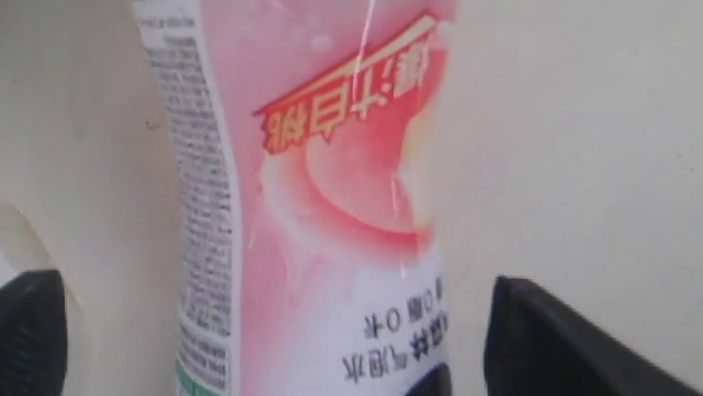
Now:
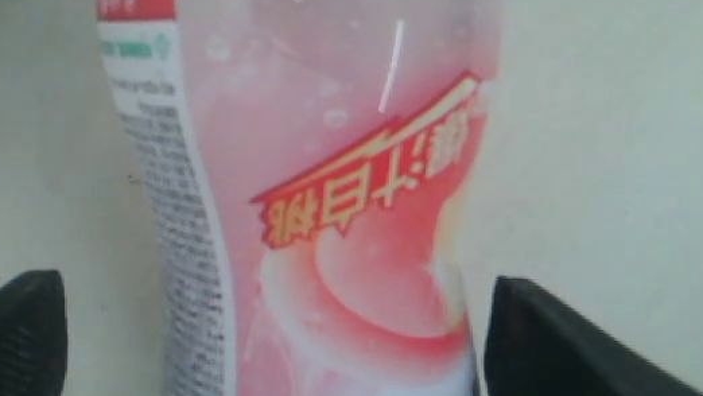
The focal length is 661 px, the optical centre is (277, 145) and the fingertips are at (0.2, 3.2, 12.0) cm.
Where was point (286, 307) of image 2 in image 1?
[282, 203]
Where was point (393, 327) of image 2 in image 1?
[370, 221]
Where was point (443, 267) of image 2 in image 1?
[410, 174]
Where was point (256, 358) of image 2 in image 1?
[258, 247]
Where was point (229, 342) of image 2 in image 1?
[236, 235]
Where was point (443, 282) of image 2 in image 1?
[410, 186]
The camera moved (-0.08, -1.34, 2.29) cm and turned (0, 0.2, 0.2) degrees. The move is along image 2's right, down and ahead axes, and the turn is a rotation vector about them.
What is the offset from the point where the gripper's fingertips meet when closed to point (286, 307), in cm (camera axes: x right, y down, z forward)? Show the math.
In image 1: (282, 203)
Lens distortion: small
Without the rotation = (282, 203) rotated by (0, -0.2, -0.2) degrees = (280, 203)
Shift in y = 203 - 307 = -104 px
Pixels from centre = 203 - 145 = 58 px
Depth = (focal length × move down - pixels from centre × move ahead) / shift = (661 × (-1.34) - 58 × 2.29) / (-104) = (-885.74 - 132.82) / (-104) = -1018.56 / (-104) = 9.8 cm
Right of the camera = (x - centre x) × depth / focal length = (286 - 277) × 9.8 / 661 = 0.1 cm
Down from the camera = (y - centre y) × depth / focal length = (307 - 145) × 9.8 / 661 = 2.4 cm
From the fingertips = (right, down, depth) - fingertips = (0.1, 2.4, 9.8) - (0.2, 3.2, 12.0) = (-0.1, -0.8, -2.2) cm
Between the fingers? maybe
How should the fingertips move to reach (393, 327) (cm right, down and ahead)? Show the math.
In image 1: (370, 221)
Lens distortion: small
Without the rotation = (370, 221) rotated by (0, -0.2, -0.2) degrees = (368, 221)
Shift in y = 221 - 327 = -106 px
Pixels from centre = 221 - 145 = 76 px
Depth = (focal length × move down - pixels from centre × move ahead) / shift = (661 × (-1.34) - 76 × 2.29) / (-106) = (-885.74 - 174.04) / (-106) = -1059.78 / (-106) = 10.0 cm
Right of the camera = (x - centre x) × depth / focal length = (393 - 277) × 10.0 / 661 = 1.8 cm
Down from the camera = (y - centre y) × depth / focal length = (327 - 145) × 10.0 / 661 = 2.8 cm
From the fingertips = (right, down, depth) - fingertips = (1.8, 2.8, 10.0) - (0.2, 3.2, 12.0) = (1.6, -0.4, -2.0) cm
Between the fingers? maybe
